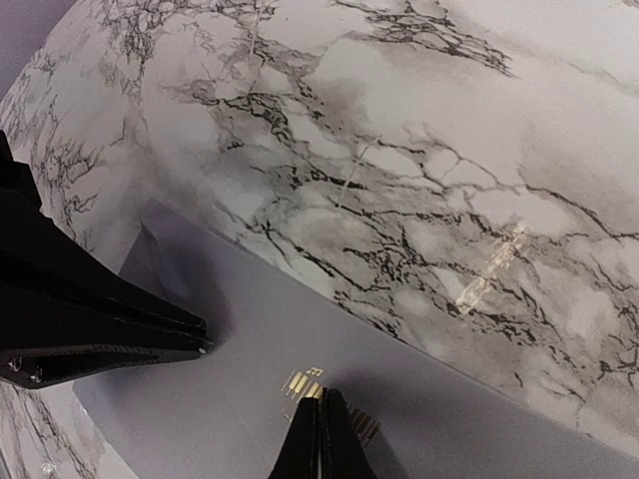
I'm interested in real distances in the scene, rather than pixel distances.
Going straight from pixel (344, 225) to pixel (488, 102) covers 69 mm.
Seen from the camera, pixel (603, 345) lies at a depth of 74 mm.
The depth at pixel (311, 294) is 109 mm.
